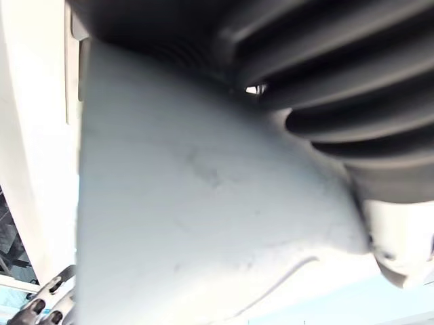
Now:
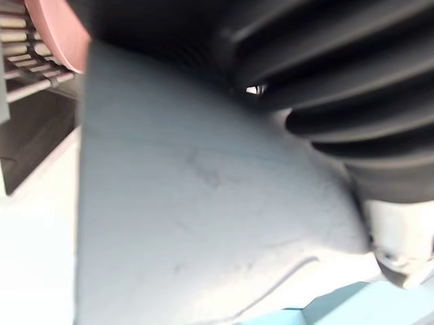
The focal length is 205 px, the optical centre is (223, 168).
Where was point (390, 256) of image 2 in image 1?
on the gripper
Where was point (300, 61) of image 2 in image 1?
on the gripper
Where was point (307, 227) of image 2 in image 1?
moved
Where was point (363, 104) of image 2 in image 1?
on the gripper
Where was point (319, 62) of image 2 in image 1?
on the gripper
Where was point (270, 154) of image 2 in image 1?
moved
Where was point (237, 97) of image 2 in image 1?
on the gripper
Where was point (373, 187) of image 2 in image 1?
on the gripper
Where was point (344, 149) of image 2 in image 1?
on the gripper
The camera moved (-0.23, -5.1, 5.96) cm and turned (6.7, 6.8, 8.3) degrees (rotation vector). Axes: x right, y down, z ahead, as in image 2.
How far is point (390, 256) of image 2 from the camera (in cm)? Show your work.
In image 1: it moves with the camera, so can't triangulate
Estimated depth ≈ 9.2 cm
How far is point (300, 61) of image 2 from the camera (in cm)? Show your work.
In image 1: it moves with the camera, so can't triangulate
Estimated depth ≈ 5.3 cm
